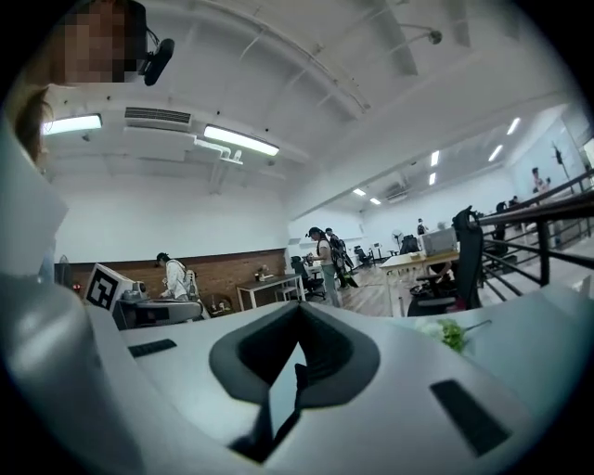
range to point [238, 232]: 9.4 feet
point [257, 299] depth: 9.1 feet
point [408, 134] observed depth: 5.1 feet
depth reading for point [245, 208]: 10.2 feet
